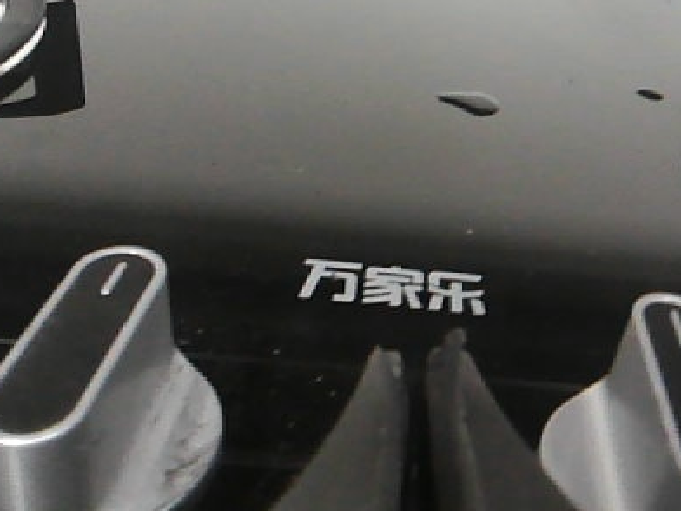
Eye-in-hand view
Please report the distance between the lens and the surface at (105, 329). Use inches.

5.5

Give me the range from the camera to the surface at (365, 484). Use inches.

3.1

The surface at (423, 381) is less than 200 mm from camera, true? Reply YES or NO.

YES

